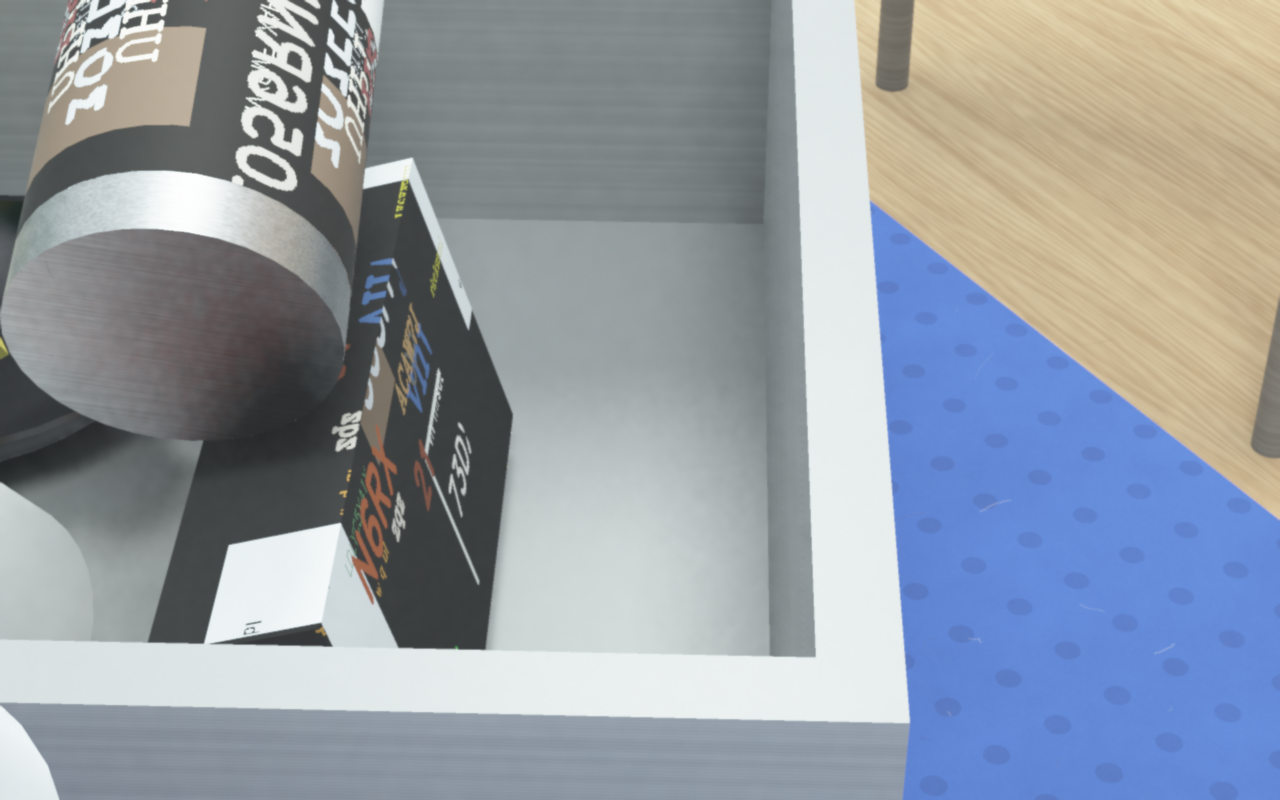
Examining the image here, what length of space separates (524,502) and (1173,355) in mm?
1181

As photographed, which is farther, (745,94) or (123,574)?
(745,94)

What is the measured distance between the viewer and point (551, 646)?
62.5 cm

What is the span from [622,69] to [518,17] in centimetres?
3.6

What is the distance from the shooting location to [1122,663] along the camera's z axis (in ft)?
2.048

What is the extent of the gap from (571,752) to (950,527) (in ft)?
1.003

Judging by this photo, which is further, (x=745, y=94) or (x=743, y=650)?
(x=745, y=94)

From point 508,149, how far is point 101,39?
26.0 cm

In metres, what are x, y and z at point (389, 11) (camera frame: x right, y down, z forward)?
(-0.075, -0.116, 0.735)

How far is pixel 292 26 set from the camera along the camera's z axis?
1.706 ft

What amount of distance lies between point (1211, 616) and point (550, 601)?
0.172 meters

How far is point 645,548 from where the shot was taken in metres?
0.655

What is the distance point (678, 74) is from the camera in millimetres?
746

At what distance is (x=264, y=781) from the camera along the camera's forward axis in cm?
38.2

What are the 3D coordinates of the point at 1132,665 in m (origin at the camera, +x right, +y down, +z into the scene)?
(0.125, 0.068, 0.624)

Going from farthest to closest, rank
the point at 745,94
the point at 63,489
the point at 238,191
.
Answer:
the point at 745,94 → the point at 63,489 → the point at 238,191

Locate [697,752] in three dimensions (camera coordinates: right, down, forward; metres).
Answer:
(0.009, 0.054, 0.375)

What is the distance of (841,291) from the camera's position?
45.9cm

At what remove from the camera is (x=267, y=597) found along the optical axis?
1.659 feet

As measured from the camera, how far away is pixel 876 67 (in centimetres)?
206.7

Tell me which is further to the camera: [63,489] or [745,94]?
[745,94]

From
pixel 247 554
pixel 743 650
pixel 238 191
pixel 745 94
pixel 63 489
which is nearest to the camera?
pixel 238 191

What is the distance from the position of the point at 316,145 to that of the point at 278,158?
0.013m
